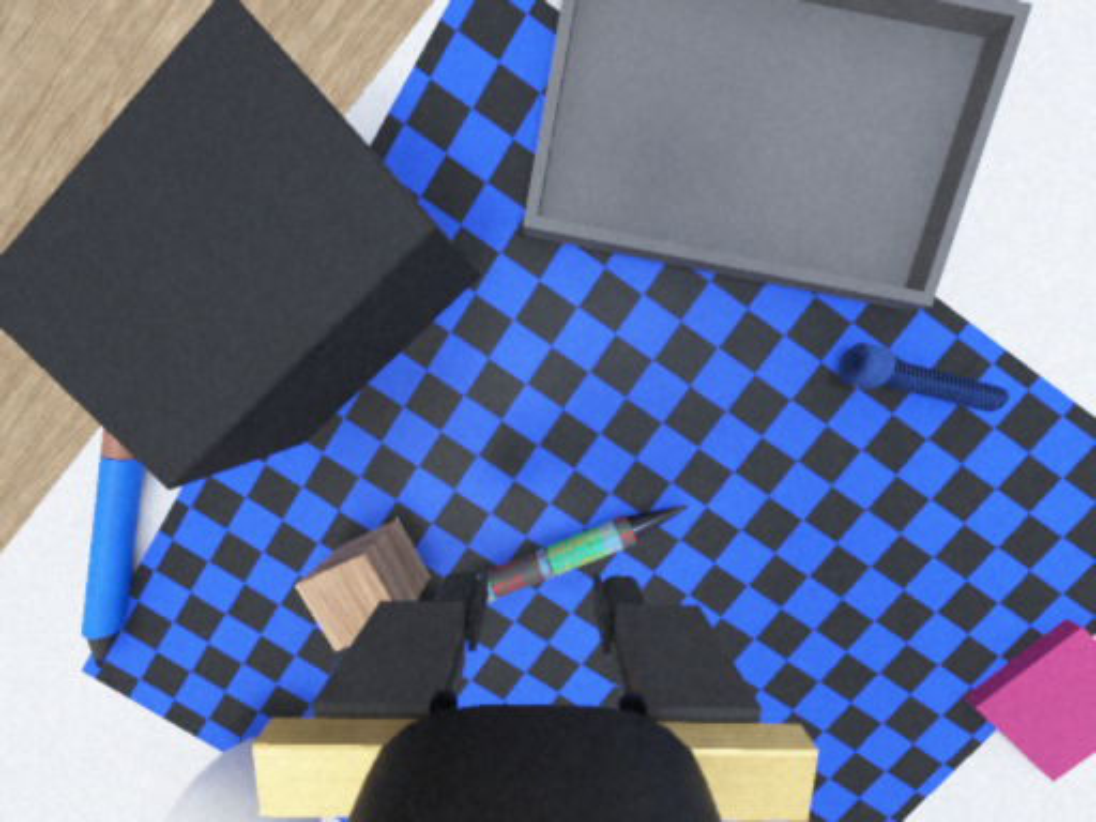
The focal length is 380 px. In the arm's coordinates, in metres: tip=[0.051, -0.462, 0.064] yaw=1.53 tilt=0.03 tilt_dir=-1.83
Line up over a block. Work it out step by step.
Block: at (362, 581)
Going straight down, the gripper lands at: (546, 513)
Gap right in the picture ≈ -0.076 m
Gap up in the picture ≈ -0.018 m
Picture right, in the arm's axes = (cos(yaw), sin(yaw)) = (cos(1.53), sin(1.53)) = (0.041, 0.999)
Picture up, in the arm's axes = (-sin(yaw), cos(yaw)) = (-0.999, 0.041)
Move = gap right · picture right + gap up · picture up = -0.076 · (0.041, 0.999) + (-0.018) · (-0.999, 0.041) = (0.015, -0.077) m
Target = tip + move = (0.051, -0.462) + (0.015, -0.077) = (0.066, -0.539) m
Distance to move = √(0.015² + (-0.077)²) = 0.078 m
Already lined up (within 0.02 m)? 0.078 ≥ 0.02, so no
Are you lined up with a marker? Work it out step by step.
Marker: at (572, 553)
Going straight down, the gripper lands at: (546, 513)
Gap right in the picture ≈ 0.014 m
Gap up in the picture ≈ -0.013 m
Picture right, in the arm's axes = (cos(yaw), sin(yaw)) = (cos(1.53), sin(1.53)) = (0.041, 0.999)
Picture up, in the arm's axes = (-sin(yaw), cos(yaw)) = (-0.999, 0.041)
Move = gap right · picture right + gap up · picture up = 0.014 · (0.041, 0.999) + (-0.013) · (-0.999, 0.041) = (0.014, 0.013) m
Target = tip + move = (0.051, -0.462) + (0.014, 0.013) = (0.065, -0.449) m
Distance to move = √(0.014² + 0.013²) = 0.019 m
Lined up (within 0.02 m)? 0.019 < 0.02, so yes
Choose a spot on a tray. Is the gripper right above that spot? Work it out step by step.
Tray: at (773, 135)
Going straight down, the gripper lands at: (546, 513)
Gap right in the picture ≈ 0.093 m
Gap up in the picture ≈ 0.173 m
Picture right, in the arm's axes = (cos(yaw), sin(yaw)) = (cos(1.53), sin(1.53)) = (0.041, 0.999)
Picture up, in the arm's axes = (-sin(yaw), cos(yaw)) = (-0.999, 0.041)
Move = gap right · picture right + gap up · picture up = 0.093 · (0.041, 0.999) + 0.173 · (-0.999, 0.041) = (-0.169, 0.100) m
Target = tip + move = (0.051, -0.462) + (-0.169, 0.100) = (-0.118, -0.362) m
Distance to move = √((-0.169)² + 0.100²) = 0.196 m
Lined up (within 0.02 m)? 0.196 ≥ 0.02, so no
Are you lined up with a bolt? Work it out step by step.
Bolt: at (915, 379)
Going straight down, the gripper lands at: (546, 513)
Gap right in the picture ≈ 0.157 m
Gap up in the picture ≈ 0.071 m
Picture right, in the arm's axes = (cos(yaw), sin(yaw)) = (cos(1.53), sin(1.53)) = (0.041, 0.999)
Picture up, in the arm's axes = (-sin(yaw), cos(yaw)) = (-0.999, 0.041)
Move = gap right · picture right + gap up · picture up = 0.157 · (0.041, 0.999) + 0.071 · (-0.999, 0.041) = (-0.064, 0.160) m
Target = tip + move = (0.051, -0.462) + (-0.064, 0.160) = (-0.013, -0.302) m
Distance to move = √((-0.064)² + 0.160²) = 0.172 m
Lined up (within 0.02 m)? 0.172 ≥ 0.02, so no
